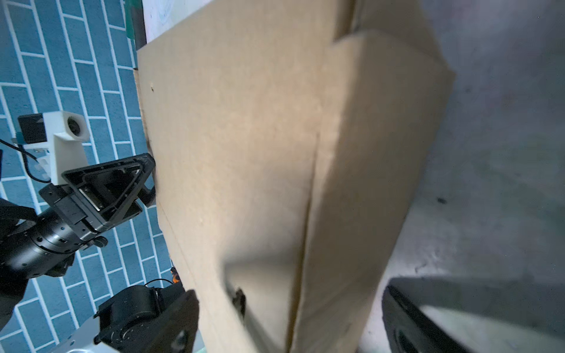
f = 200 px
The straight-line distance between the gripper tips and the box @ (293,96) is 8 centimetres.
